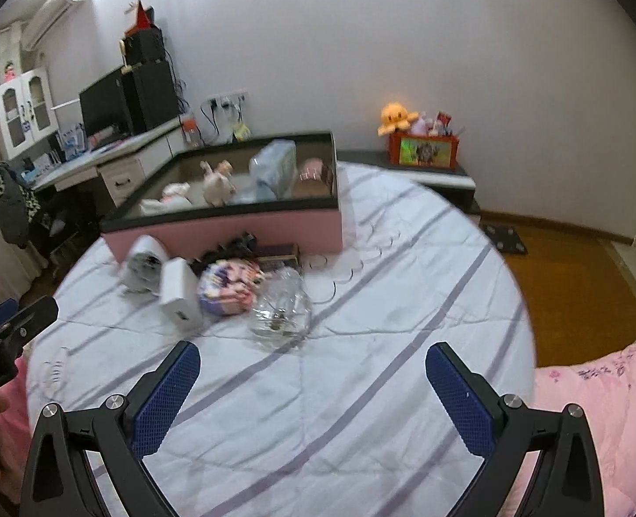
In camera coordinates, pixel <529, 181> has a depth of 128.0 centimeters.
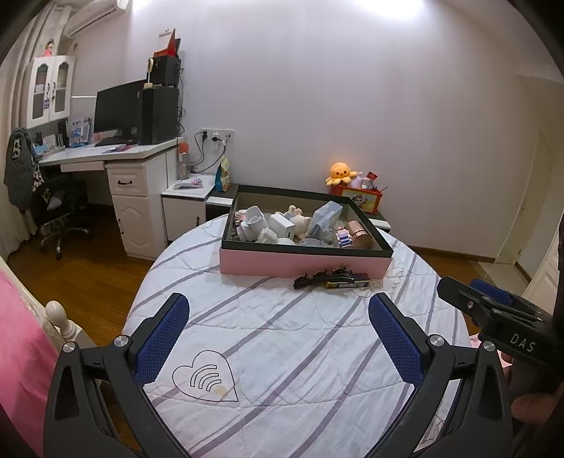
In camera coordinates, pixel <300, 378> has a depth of 19.2 centimeters.
